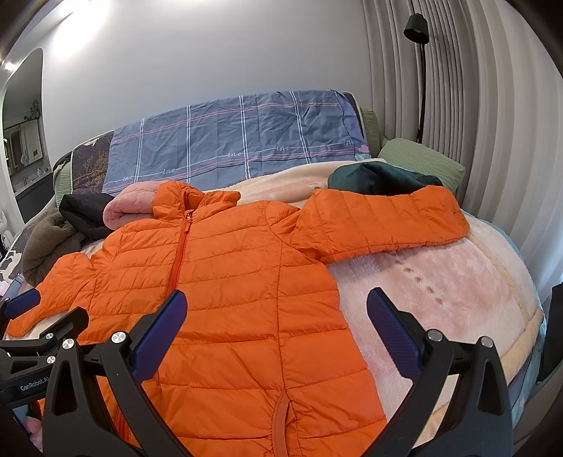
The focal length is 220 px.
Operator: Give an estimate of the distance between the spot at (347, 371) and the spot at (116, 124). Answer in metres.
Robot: 1.698
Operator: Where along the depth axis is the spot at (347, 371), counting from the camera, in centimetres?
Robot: 14.5
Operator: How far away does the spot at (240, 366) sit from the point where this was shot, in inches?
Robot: 6.4
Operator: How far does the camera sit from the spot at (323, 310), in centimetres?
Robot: 19.7
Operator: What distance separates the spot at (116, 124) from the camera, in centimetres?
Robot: 104.7
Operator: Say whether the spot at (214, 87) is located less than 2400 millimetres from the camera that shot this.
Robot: Yes.
